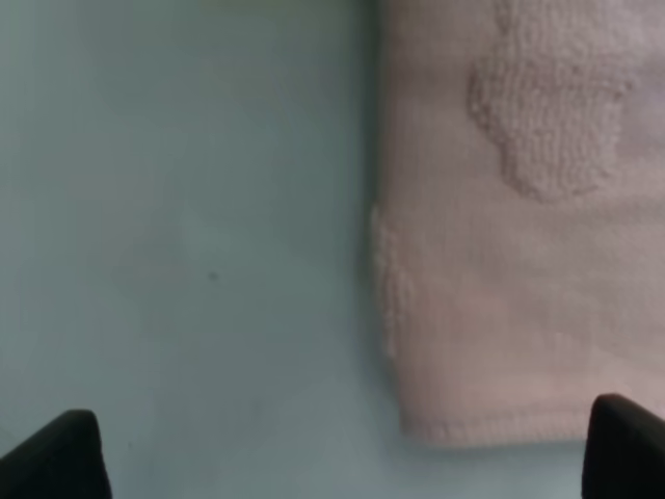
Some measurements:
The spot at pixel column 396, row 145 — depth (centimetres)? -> It's about 13.8 centimetres away.
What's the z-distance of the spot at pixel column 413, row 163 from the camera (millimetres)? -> The camera is 138 millimetres from the spot at pixel column 413, row 163.
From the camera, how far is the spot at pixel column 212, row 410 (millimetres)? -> Somewhere near 171 millimetres.
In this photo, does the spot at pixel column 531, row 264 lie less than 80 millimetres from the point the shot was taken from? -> No.
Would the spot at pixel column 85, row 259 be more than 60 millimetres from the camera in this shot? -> Yes.
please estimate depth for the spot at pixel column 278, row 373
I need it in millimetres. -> Around 165 millimetres.
